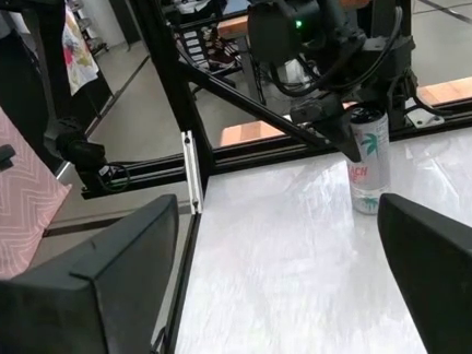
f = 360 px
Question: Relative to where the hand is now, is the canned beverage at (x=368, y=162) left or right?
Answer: right

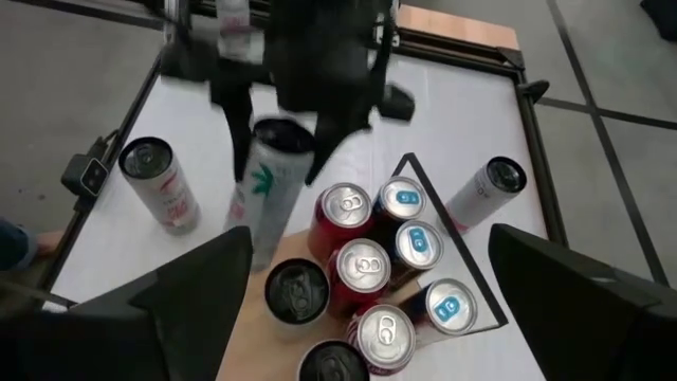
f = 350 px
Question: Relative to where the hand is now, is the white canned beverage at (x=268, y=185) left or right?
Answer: left

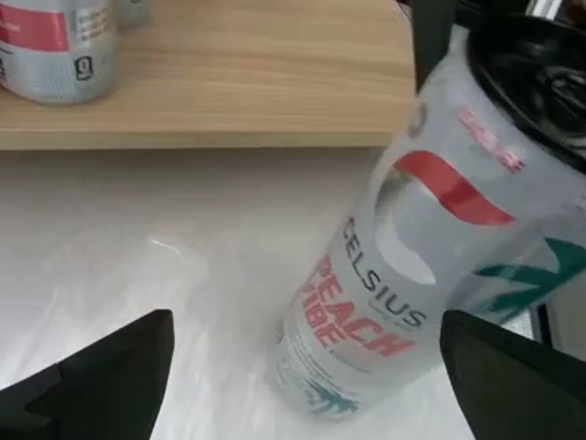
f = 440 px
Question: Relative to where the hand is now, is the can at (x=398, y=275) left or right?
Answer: right

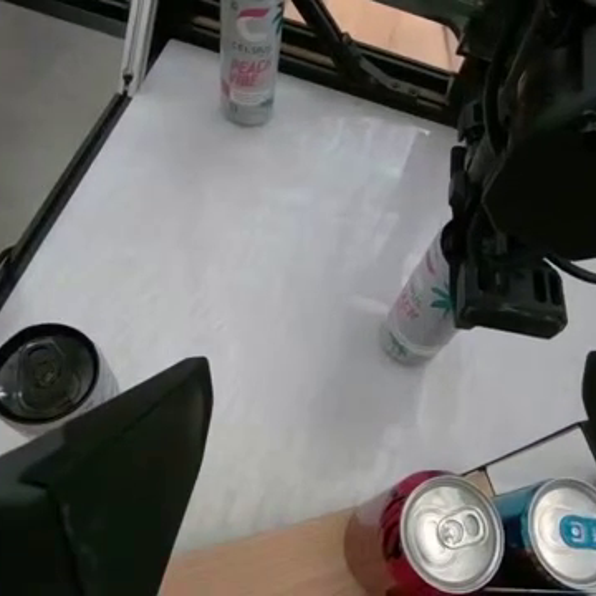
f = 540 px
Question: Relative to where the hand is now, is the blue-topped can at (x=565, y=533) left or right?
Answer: right

